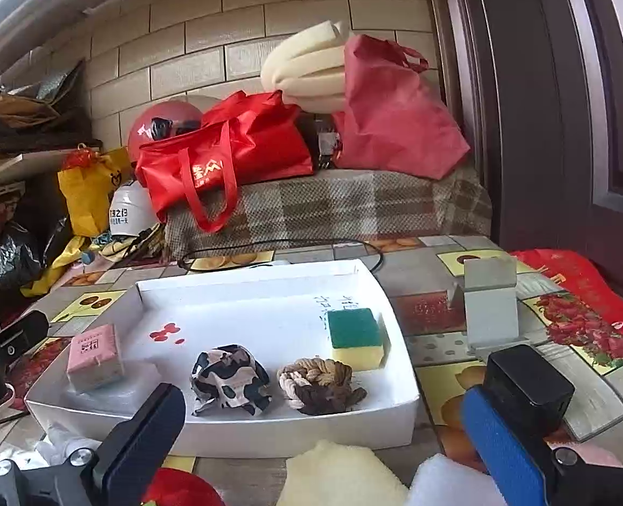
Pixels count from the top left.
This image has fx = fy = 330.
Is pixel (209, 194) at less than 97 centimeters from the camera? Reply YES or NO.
YES
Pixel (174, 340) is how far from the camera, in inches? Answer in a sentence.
Relative to the camera, pixel (174, 340) sits at a depth of 12.8 inches.
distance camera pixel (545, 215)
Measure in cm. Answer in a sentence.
Measured from the camera, pixel (545, 215) is 62.4 centimeters away.
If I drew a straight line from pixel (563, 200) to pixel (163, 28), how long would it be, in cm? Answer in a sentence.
A straight line from pixel (563, 200) to pixel (163, 28) would be 130.2 centimeters long.
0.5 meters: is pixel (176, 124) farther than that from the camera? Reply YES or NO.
YES
